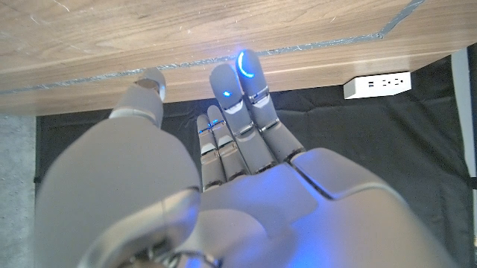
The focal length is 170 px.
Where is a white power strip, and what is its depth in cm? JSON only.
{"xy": [378, 83], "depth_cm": 45.6}
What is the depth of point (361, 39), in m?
0.29
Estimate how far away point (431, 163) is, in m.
0.46
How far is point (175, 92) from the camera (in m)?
0.52
